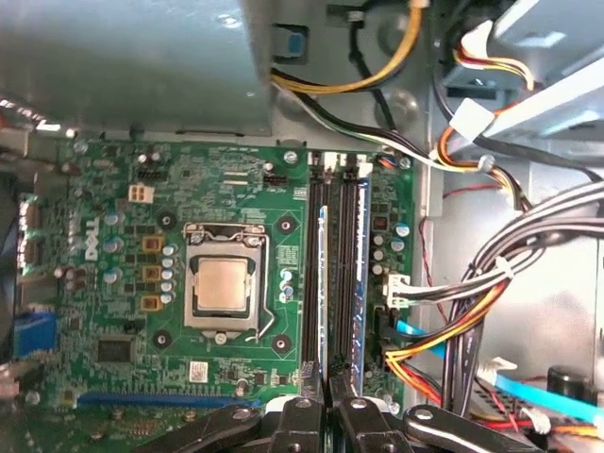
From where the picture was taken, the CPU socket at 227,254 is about 23.2 cm away.
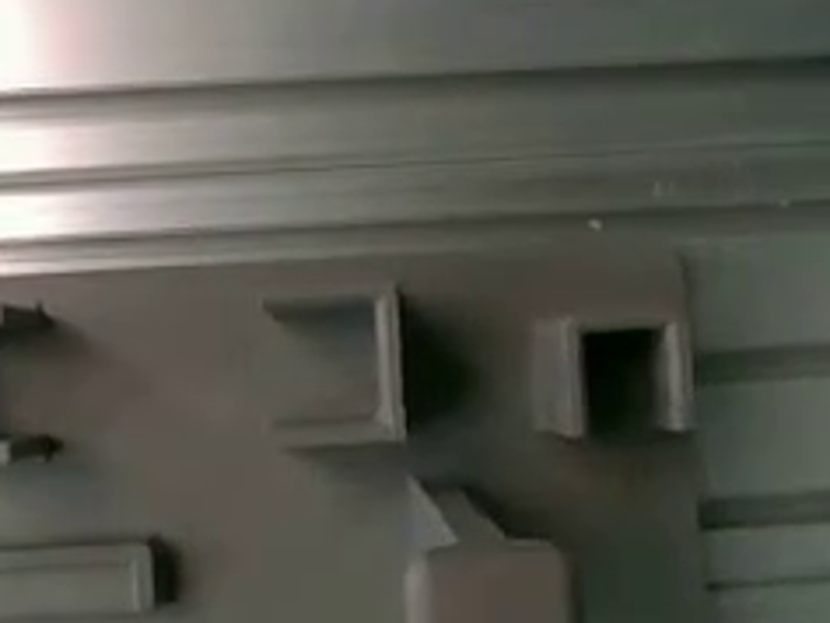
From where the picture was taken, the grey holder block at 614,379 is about 35.7 cm away.
